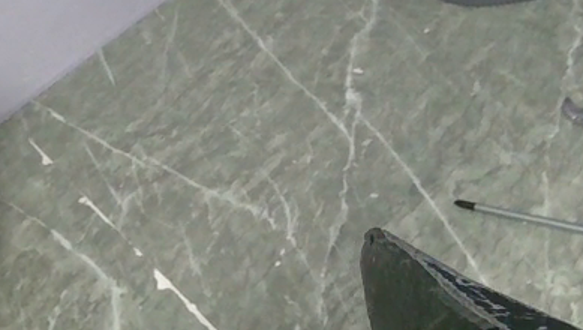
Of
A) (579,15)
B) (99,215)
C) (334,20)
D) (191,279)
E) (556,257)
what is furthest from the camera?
(334,20)

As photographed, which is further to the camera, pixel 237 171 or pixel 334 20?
pixel 334 20

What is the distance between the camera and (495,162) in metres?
0.523

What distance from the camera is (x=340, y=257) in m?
0.492

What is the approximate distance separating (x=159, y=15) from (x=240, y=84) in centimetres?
16.0

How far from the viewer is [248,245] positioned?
51.0 centimetres

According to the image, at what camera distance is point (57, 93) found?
0.661m

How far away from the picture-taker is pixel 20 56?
0.638 metres

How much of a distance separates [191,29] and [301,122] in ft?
0.631

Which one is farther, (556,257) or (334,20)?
(334,20)

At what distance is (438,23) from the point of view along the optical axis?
0.630 m

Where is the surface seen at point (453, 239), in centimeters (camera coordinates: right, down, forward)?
(11.4, 5.3, 48.7)

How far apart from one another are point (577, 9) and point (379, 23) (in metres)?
0.170

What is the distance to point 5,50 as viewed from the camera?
2.041 feet

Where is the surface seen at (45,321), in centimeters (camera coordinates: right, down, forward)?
(-19.6, 12.5, 49.3)

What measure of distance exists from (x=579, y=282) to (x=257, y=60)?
340mm

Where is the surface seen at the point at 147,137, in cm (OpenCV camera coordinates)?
(-13.7, -2.6, 60.0)

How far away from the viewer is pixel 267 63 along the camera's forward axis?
0.635 meters

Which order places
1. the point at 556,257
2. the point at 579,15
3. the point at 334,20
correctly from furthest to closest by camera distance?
the point at 334,20, the point at 579,15, the point at 556,257

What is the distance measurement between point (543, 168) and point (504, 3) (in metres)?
0.192

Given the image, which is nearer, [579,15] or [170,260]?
[170,260]

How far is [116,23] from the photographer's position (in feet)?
2.300

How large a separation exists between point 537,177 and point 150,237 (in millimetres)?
302
